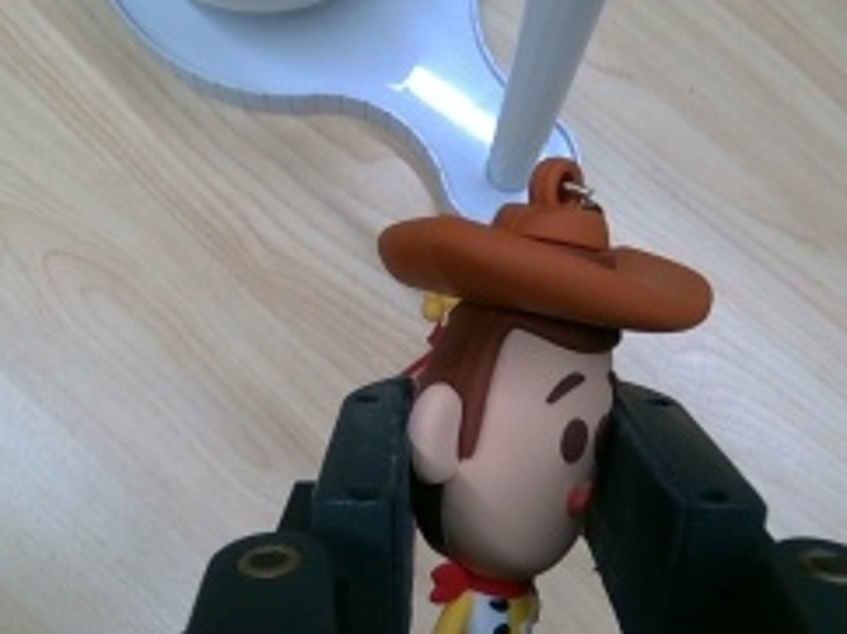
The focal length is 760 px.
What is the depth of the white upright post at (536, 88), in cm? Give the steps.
Physical size ≈ 1.7 cm
Opposite edges: (510, 79), (563, 97)
Size in pixels = √((563 - 510)² + (97 - 79)²) = 56 px
Depth = focal length · physical size / size in pixels = 760 · 1.7 / 56 = 23.1 cm
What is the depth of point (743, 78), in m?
0.332
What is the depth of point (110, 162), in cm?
31.1
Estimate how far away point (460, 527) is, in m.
0.094
